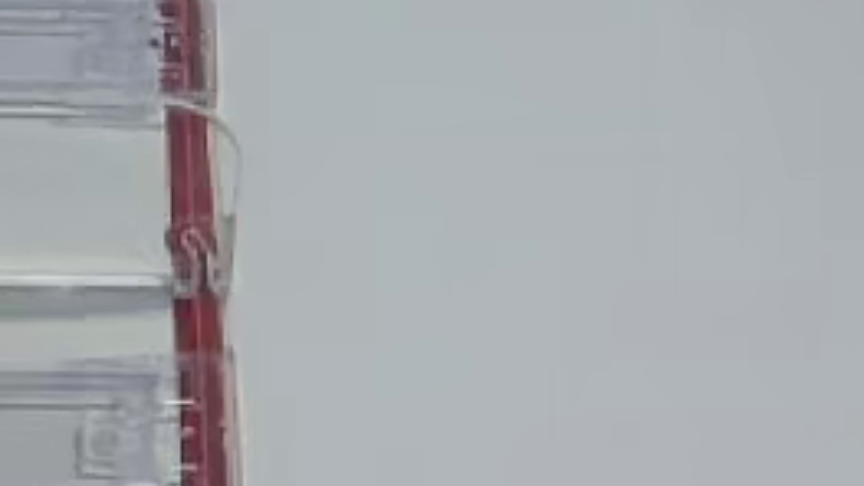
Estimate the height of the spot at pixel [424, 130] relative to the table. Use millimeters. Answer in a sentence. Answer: It's 0 mm up.
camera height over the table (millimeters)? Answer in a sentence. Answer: It's 286 mm up.
